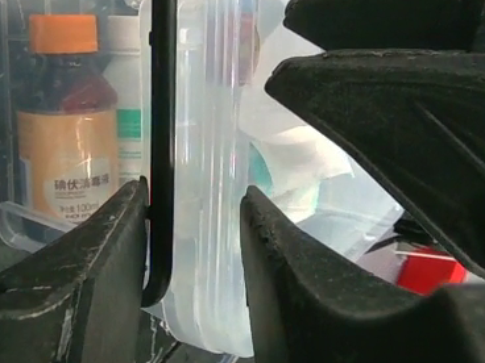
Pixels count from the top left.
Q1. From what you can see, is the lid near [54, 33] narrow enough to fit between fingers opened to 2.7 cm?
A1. yep

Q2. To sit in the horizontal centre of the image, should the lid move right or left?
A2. right

